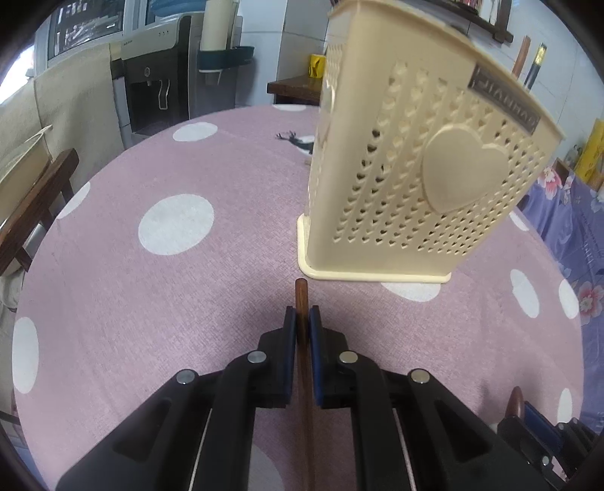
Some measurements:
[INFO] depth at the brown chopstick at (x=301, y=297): 5.5in.
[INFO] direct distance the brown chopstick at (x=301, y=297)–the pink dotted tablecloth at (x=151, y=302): 3.9in.
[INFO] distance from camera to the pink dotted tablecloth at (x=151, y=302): 4.9in.
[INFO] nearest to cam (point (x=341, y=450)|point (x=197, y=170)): Point (x=341, y=450).
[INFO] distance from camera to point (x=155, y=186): 7.7in.
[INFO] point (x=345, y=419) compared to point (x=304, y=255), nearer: Point (x=345, y=419).
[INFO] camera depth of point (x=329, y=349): 3.4in.
